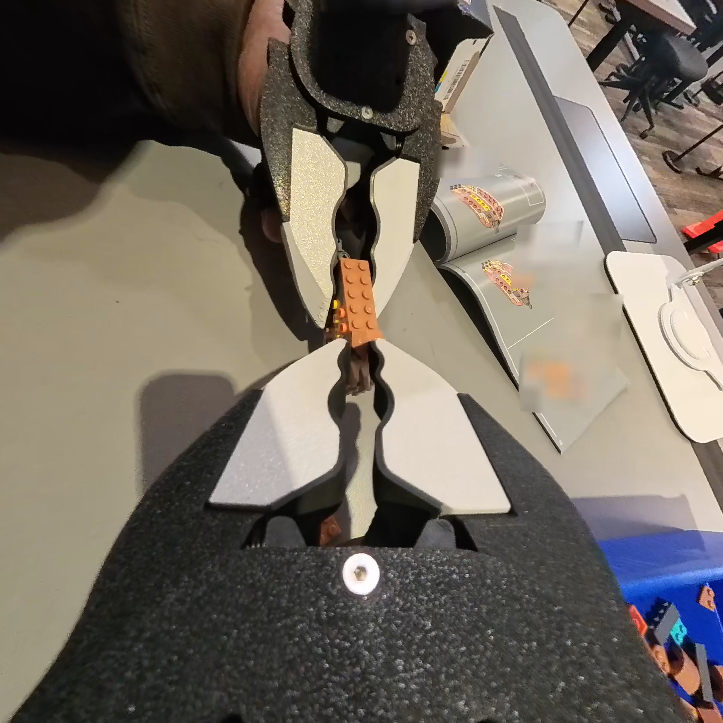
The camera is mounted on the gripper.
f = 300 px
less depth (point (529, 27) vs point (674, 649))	point (674, 649)
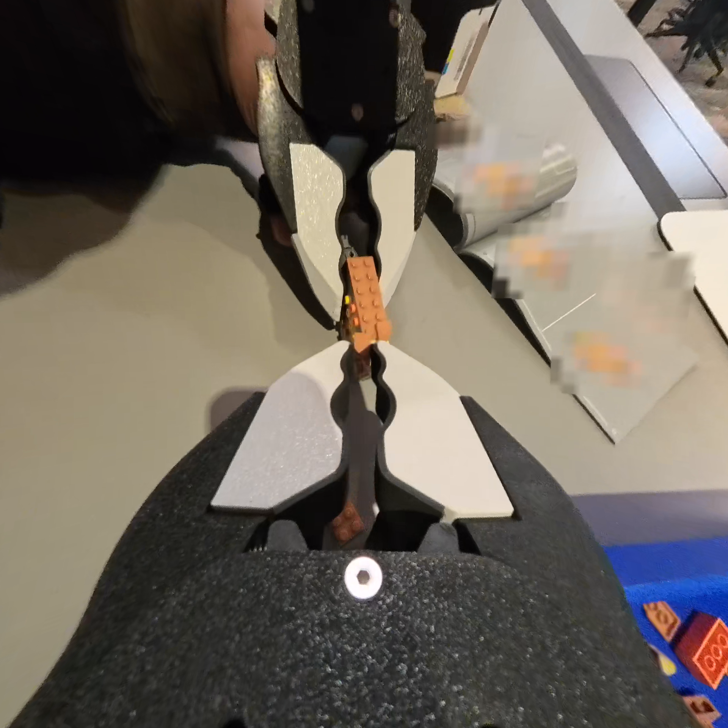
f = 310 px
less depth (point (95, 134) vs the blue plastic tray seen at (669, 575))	the blue plastic tray seen at (669, 575)
